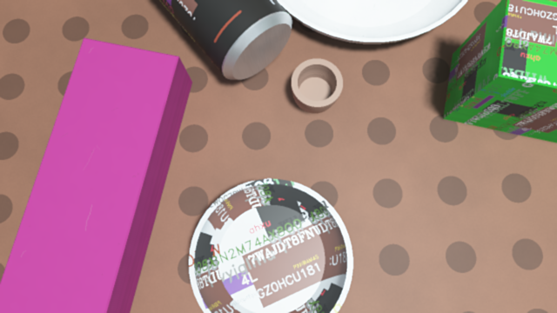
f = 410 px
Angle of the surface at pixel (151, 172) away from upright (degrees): 0
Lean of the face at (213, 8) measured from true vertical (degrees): 66
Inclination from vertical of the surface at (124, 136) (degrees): 90
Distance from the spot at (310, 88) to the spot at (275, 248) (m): 0.10
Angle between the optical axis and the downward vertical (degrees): 12
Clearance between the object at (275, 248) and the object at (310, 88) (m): 0.05
